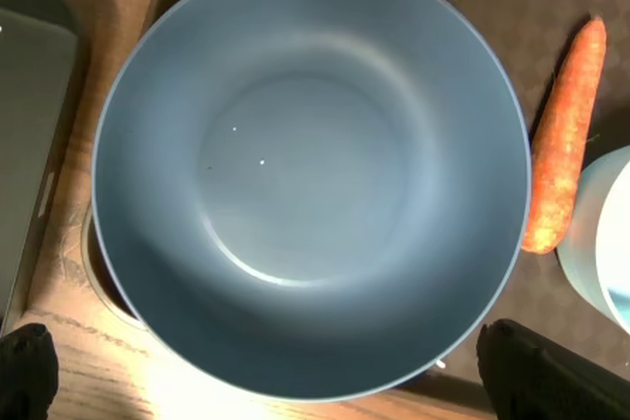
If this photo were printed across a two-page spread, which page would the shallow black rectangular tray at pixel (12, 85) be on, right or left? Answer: left
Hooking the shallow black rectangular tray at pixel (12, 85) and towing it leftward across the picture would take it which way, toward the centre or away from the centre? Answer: away from the centre
